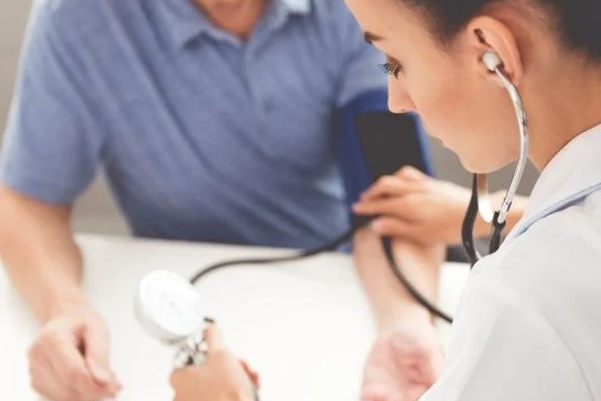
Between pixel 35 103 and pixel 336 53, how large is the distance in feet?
1.10

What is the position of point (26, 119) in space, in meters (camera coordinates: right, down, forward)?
(-0.29, -0.09, 1.02)

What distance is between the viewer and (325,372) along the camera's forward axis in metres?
0.89

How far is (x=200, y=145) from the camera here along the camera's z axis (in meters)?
1.09

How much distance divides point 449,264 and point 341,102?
22cm

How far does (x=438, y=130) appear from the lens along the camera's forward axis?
627mm

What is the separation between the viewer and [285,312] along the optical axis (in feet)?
3.17

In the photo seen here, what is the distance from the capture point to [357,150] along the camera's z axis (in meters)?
1.08

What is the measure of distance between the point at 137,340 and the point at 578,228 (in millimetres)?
536

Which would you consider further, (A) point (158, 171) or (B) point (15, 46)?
(B) point (15, 46)

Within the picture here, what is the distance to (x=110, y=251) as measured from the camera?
1059 millimetres

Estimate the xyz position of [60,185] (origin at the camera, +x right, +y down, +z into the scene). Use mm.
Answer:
(-266, -16, 1052)

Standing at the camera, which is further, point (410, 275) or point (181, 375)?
point (410, 275)

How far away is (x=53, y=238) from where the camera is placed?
40.9 inches

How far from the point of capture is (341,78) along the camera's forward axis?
1.09 m

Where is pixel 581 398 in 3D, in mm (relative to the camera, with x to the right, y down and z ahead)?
(150, 106, 506)

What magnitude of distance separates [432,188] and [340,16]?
219 millimetres

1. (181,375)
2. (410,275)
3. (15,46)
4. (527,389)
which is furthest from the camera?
(15,46)

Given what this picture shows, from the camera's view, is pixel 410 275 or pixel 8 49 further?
pixel 8 49

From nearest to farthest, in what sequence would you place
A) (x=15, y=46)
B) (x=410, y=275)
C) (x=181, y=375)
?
(x=181, y=375) → (x=410, y=275) → (x=15, y=46)

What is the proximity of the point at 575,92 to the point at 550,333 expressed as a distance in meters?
0.14

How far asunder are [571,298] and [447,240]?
56 cm

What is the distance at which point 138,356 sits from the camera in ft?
2.99
